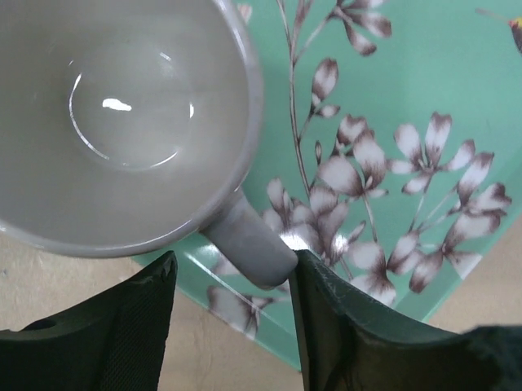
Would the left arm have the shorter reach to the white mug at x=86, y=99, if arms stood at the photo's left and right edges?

yes

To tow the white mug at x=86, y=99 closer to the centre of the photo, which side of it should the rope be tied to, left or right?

right

